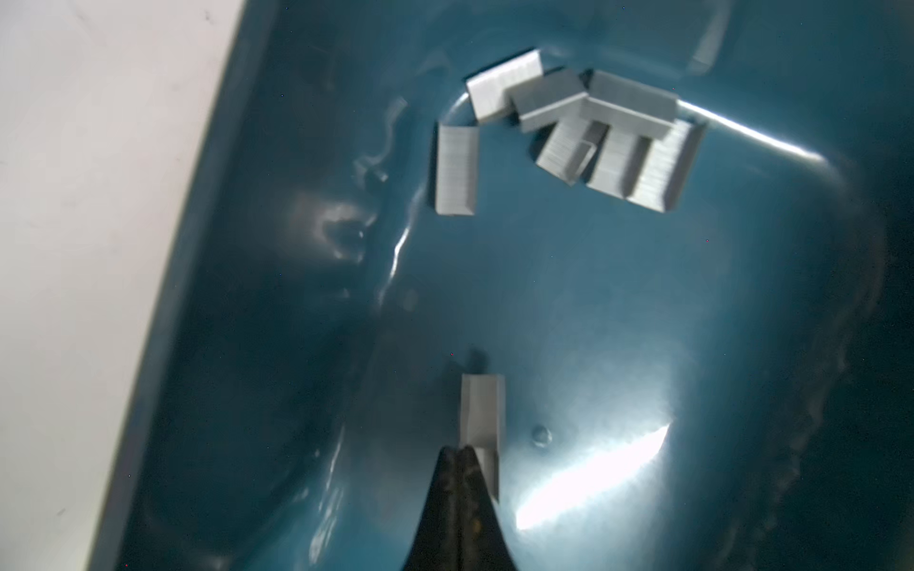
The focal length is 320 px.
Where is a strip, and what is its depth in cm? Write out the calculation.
Position in the image: (481, 410)
Opposite edges: (458, 435), (503, 437)
Apparent size = √((503 - 458)² + (437 - 435)²) = 45 px
True size ≈ 1.4 cm
Distance = focal length × true size / apparent size = 320 × 1.4 / 45 = 10.0 cm
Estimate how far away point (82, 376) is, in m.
0.135
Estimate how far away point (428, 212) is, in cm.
10.8
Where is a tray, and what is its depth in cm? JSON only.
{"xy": [248, 296], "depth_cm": 6.3}
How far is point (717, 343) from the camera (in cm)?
10.0
